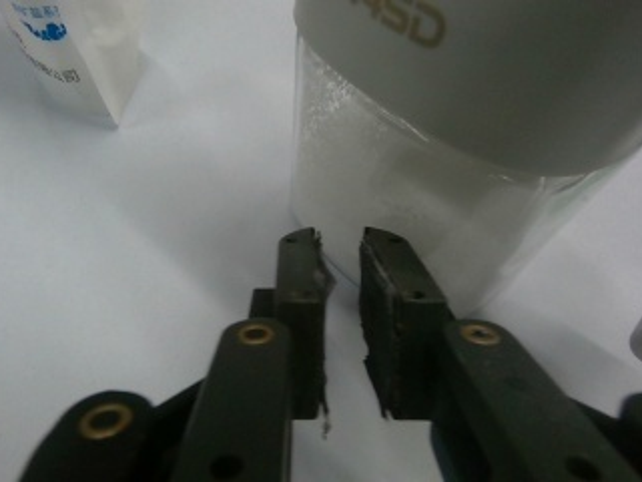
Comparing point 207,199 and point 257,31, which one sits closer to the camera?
point 207,199

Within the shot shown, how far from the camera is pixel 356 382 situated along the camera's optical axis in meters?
0.121

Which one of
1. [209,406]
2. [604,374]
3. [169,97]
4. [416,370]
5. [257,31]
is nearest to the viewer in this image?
[209,406]

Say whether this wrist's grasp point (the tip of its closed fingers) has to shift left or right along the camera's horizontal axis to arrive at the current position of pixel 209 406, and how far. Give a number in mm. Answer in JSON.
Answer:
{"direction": "left", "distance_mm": 18}

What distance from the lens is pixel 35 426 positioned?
108 millimetres

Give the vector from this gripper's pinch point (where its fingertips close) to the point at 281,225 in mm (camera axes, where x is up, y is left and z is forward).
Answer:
(11, 17, 35)

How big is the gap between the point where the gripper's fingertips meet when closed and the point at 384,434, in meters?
0.046

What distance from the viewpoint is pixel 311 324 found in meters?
0.076

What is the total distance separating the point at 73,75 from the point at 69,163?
0.101ft

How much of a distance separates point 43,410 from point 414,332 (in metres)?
0.100

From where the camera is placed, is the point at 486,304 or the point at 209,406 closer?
the point at 209,406

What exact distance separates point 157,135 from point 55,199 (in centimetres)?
4.3

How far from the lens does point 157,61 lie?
0.614 ft

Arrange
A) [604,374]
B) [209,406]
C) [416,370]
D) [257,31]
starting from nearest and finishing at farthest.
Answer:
[209,406], [416,370], [604,374], [257,31]

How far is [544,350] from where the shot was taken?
13.2cm

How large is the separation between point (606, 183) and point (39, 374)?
20.2 centimetres

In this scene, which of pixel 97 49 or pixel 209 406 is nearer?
pixel 209 406

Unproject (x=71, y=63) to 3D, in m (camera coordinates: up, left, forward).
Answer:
(0.060, 0.085, 0.144)

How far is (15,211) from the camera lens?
0.141 metres

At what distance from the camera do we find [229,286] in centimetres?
13.4

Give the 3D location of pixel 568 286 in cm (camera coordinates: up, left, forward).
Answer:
(-1.5, -8.0, 14.4)

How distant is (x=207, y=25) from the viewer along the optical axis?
0.204m

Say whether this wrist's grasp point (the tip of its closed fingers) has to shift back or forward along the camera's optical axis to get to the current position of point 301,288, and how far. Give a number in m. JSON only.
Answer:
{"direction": "back", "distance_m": 0.033}

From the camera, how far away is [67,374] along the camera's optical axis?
0.116 metres

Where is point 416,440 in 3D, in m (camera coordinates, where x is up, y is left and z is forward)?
(-0.052, -0.025, 0.115)

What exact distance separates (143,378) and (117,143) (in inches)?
3.56

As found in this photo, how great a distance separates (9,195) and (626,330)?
0.676 ft
